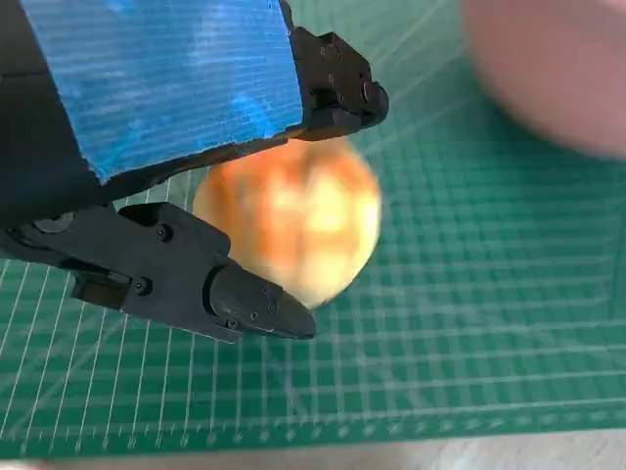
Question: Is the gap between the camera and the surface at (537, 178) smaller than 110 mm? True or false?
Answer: False

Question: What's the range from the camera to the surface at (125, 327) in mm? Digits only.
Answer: 158

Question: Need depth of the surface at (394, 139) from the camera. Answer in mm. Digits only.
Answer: 207

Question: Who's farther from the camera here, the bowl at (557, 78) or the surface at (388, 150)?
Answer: surface at (388, 150)

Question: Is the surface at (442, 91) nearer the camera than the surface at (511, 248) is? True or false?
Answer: False

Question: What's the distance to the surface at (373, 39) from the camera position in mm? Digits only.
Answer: 250

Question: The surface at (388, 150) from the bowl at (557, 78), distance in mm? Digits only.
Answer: 80

